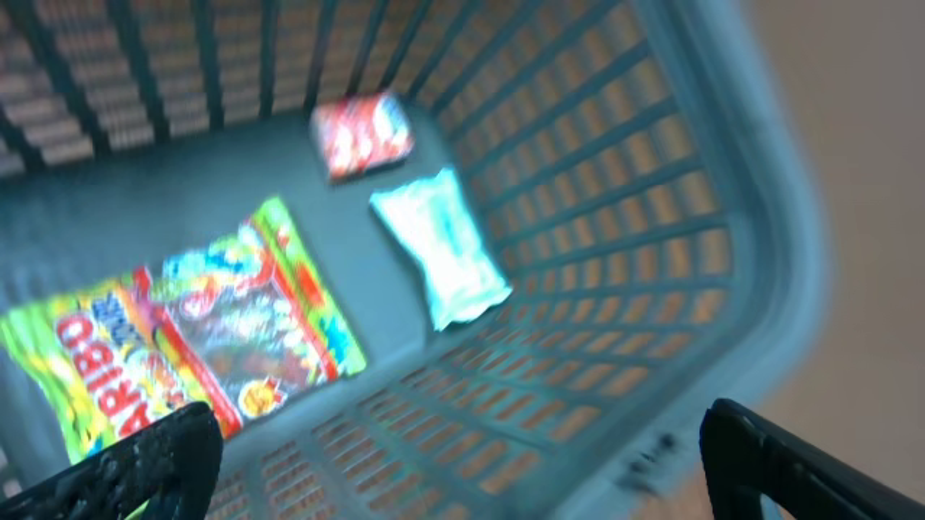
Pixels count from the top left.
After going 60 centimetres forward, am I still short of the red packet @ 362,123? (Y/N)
N

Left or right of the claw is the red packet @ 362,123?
Pretty sure it's left.

